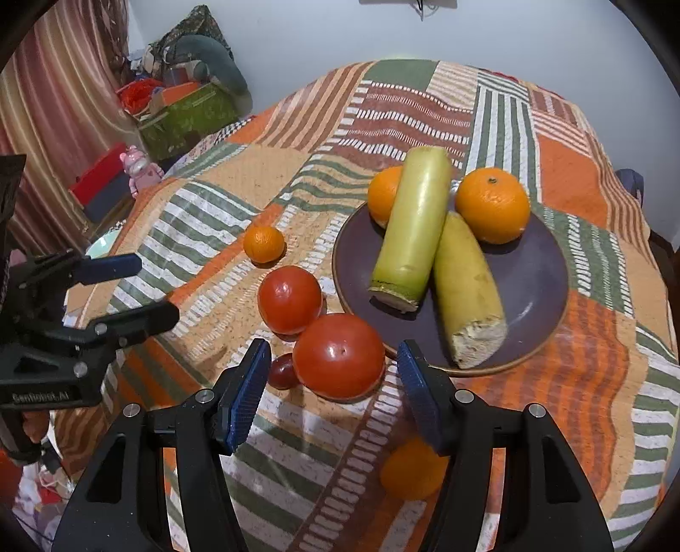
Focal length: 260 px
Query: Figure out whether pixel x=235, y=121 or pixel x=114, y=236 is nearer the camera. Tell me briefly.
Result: Closer: pixel x=114, y=236
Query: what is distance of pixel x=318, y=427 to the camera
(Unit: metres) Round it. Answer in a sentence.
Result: The depth is 0.13 meters.
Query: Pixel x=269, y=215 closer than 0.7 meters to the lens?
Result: Yes
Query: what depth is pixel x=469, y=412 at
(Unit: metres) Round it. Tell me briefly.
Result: Looks like 0.06 meters.
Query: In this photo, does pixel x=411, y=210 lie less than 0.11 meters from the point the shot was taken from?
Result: No
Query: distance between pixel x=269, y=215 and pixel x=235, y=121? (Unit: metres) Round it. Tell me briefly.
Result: Roughly 1.47 meters.
